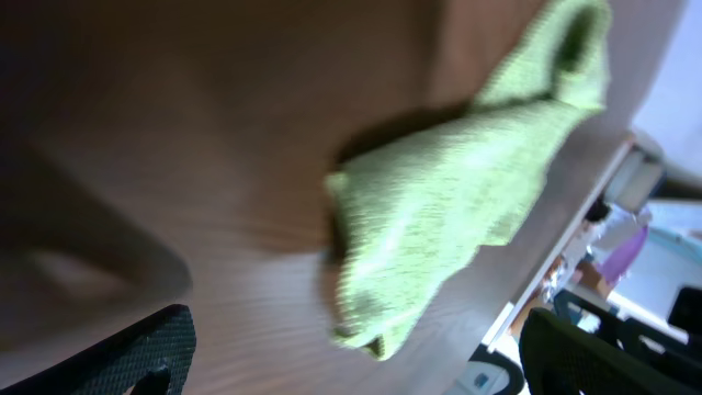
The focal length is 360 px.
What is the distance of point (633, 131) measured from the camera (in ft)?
3.346

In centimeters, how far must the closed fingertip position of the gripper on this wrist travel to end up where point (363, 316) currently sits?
4.1

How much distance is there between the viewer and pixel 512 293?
2.733 ft

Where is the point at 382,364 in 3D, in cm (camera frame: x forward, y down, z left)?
(31.7, 14.9, -2.6)

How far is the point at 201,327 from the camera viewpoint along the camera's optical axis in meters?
0.119

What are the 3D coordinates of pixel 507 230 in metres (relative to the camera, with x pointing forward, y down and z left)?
(0.326, 0.030, -0.141)

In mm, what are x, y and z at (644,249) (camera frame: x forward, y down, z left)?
(2398, 351, -1980)

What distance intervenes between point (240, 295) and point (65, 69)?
8.6 centimetres

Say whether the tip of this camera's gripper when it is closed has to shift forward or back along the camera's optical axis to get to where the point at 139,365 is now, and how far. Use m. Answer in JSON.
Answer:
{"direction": "back", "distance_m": 0.021}

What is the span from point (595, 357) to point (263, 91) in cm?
9.1

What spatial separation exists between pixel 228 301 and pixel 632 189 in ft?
4.372

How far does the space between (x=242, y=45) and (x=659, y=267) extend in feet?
10.321

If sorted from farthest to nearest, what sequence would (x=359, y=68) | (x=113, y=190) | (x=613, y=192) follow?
(x=613, y=192)
(x=359, y=68)
(x=113, y=190)

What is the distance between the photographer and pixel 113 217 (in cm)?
7.9

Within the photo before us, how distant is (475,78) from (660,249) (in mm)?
2982

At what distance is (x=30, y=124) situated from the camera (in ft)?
0.197

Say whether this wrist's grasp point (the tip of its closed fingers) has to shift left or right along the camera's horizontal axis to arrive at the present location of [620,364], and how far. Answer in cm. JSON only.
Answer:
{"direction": "right", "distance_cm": 4.9}

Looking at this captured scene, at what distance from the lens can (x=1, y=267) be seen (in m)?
0.068

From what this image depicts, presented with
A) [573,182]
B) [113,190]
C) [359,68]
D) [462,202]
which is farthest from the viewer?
[573,182]

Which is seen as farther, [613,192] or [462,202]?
[613,192]

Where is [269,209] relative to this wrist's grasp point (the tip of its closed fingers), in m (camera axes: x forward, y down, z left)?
(0.017, -0.030, 0.026)

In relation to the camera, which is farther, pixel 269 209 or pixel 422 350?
pixel 422 350

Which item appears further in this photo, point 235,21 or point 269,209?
point 269,209

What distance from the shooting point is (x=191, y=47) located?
72 mm

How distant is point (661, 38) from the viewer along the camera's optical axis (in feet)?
1.586

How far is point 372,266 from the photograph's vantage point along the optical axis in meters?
0.131
